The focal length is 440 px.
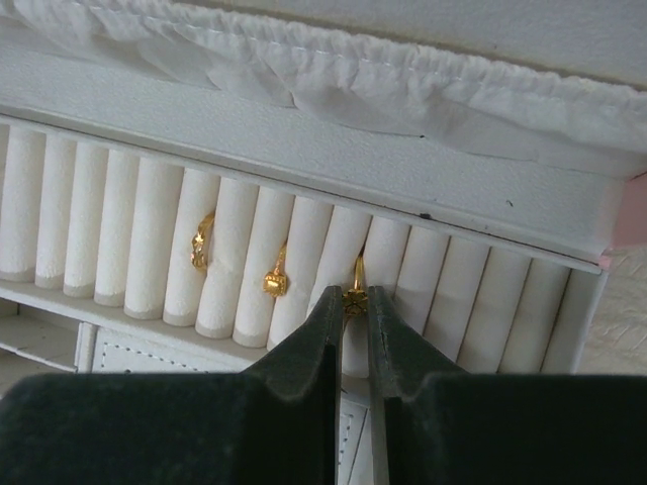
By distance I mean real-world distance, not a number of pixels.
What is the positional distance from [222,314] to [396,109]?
99 millimetres

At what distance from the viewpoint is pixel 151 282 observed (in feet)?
0.536

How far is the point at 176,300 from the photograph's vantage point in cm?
16.2

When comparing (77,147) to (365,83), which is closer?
(365,83)

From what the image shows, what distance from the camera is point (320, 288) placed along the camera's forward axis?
15.0cm

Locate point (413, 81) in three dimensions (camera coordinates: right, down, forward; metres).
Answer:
(0.017, -0.031, 0.083)

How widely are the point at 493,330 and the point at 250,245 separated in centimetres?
8.7

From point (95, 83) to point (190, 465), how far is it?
146mm

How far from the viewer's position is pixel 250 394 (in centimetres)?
3.4

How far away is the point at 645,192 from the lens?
103 mm

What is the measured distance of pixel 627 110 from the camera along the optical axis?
0.072 meters

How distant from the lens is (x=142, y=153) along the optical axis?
14.9cm

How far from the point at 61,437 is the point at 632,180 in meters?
0.129

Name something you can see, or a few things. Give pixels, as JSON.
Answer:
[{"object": "small thin gold ring", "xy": [359, 275]}]

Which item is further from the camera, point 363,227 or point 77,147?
point 77,147

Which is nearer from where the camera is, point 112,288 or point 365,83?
point 365,83

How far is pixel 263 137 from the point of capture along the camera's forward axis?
5.31 inches

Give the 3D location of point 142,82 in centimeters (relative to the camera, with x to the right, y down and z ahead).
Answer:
(-5.6, -5.0, 14.2)
